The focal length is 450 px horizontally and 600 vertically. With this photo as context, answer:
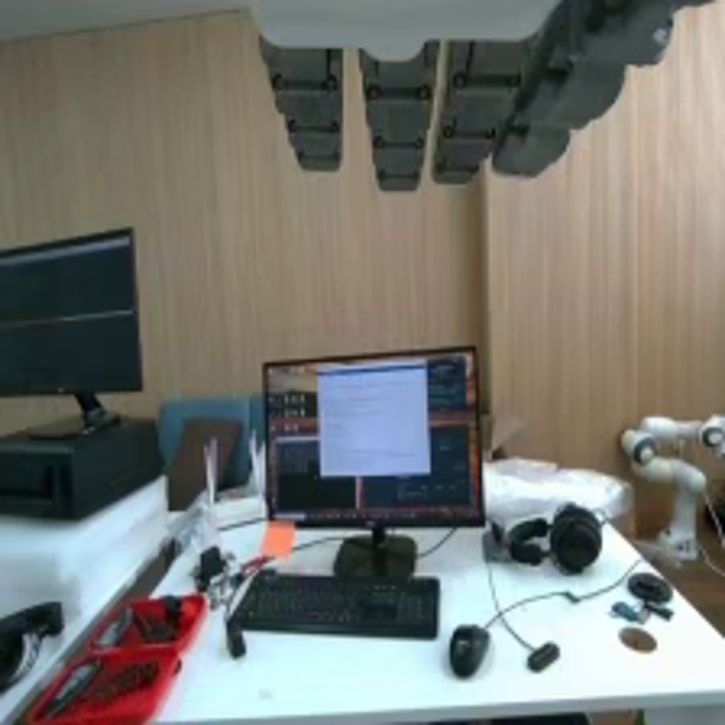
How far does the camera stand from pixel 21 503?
3.537 ft

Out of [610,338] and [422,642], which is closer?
[422,642]

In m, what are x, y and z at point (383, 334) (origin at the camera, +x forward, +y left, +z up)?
(2.659, -0.098, 0.117)

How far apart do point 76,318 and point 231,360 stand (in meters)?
1.46

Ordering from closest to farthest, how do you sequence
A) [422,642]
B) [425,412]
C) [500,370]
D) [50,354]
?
[422,642]
[425,412]
[50,354]
[500,370]

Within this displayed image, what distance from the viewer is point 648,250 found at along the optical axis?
8.149ft

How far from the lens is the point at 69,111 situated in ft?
8.67

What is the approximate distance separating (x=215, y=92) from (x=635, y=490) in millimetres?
3088

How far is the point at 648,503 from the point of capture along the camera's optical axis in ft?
8.73

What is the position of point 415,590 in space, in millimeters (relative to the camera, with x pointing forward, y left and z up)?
(962, -106, -377)

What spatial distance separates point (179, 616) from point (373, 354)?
61.0 centimetres

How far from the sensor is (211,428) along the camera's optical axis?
7.883ft

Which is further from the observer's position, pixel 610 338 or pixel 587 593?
pixel 610 338

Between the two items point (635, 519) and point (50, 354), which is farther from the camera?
point (635, 519)

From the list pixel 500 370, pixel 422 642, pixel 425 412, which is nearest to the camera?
pixel 422 642

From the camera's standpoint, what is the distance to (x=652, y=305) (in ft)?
8.21

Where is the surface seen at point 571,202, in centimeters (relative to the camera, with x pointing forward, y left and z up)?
(244.4, -113.1, 66.3)

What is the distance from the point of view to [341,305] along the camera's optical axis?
2.65 meters

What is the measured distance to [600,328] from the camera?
8.141 feet

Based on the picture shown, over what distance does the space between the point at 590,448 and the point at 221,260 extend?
229.1cm

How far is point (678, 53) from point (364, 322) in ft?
6.85

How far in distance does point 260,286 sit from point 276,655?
6.567 ft

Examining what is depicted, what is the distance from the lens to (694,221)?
2.49 metres
